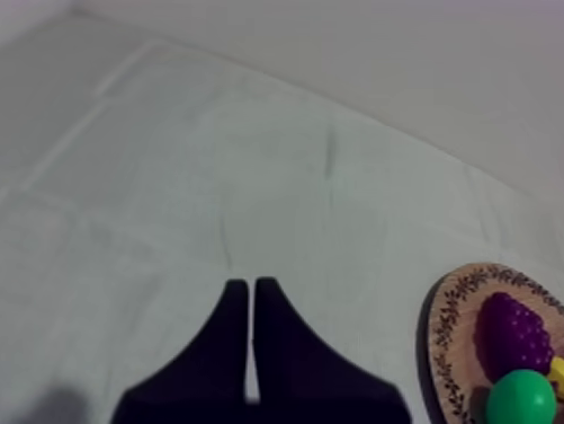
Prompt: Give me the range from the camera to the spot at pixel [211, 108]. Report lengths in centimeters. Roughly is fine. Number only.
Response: 54

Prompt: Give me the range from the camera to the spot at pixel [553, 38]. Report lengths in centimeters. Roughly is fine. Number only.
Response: 53

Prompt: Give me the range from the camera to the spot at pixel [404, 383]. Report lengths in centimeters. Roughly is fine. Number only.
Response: 34

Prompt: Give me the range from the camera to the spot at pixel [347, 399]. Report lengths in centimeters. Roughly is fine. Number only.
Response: 6

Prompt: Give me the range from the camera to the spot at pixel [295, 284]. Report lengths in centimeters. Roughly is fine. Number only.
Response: 38

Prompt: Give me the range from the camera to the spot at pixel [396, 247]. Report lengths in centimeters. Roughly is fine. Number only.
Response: 46

